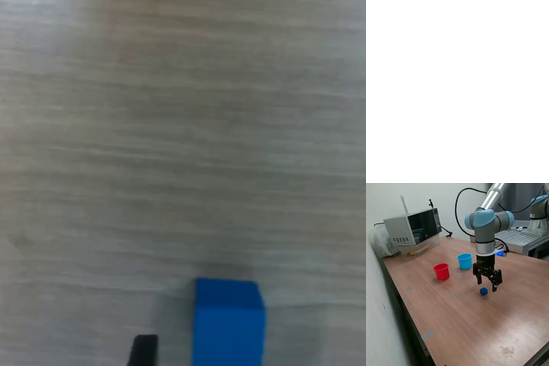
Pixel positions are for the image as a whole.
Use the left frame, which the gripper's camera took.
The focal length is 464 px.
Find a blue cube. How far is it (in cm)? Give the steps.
Position in the image: (228, 323)
Opposite edges: (193, 321), (265, 323)
Size in the image = sqrt((265 - 193)**2 + (323 - 321)**2) = 72 px
True size ~ 2.5 cm
Distance = focal length * true size / size in the image = 464 * 2.5 / 72 = 16.1 cm
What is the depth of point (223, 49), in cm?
16.9
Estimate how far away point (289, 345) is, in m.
0.194
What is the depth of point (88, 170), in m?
0.179
